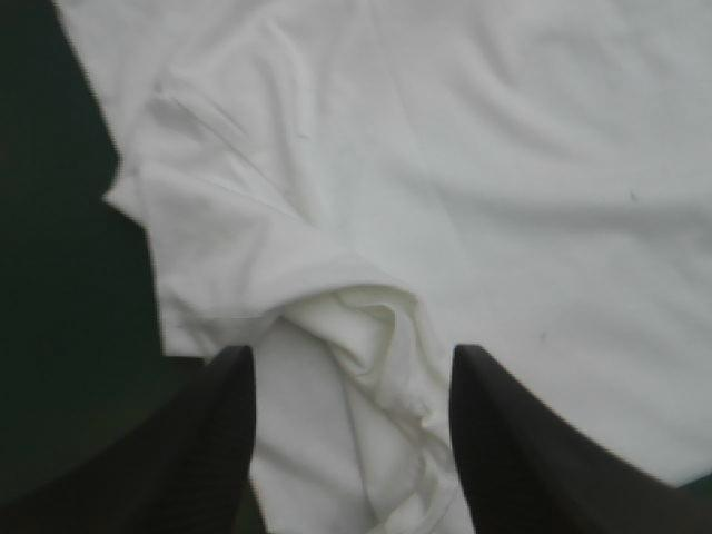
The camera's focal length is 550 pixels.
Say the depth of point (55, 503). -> Somewhere near 64 millimetres.
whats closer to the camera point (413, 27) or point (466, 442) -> Looks like point (466, 442).
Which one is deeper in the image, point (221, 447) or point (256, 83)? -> Point (256, 83).
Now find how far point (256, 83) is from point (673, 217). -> Estimated: 205 millimetres.
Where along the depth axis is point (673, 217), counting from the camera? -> 258 millimetres from the camera.
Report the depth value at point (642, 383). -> Somewhere near 252 millimetres.
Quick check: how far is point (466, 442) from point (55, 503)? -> Roughly 70 millimetres.
